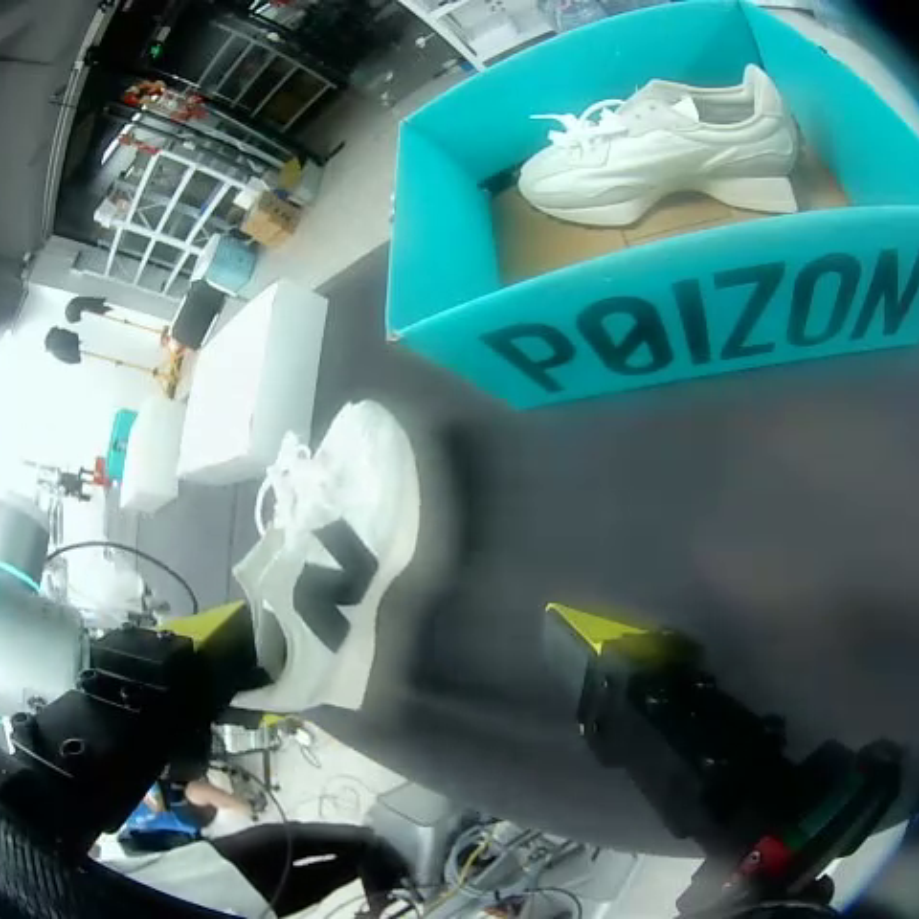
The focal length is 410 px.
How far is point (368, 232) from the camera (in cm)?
201.0
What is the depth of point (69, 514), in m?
3.01
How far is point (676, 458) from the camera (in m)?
0.25
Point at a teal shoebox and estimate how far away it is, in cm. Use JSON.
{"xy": [686, 307], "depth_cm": 16.5}
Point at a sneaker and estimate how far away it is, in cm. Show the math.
Position in the image: (341, 531)
Endpoints: (262, 539), (391, 582)
Apparent size = sqrt((391 - 262)^2 + (582 - 539)^2) = 136 px
Real size: about 11.1 cm
Depth = focal length * real size / apparent size = 410 * 11.1 / 136 = 33.5 cm
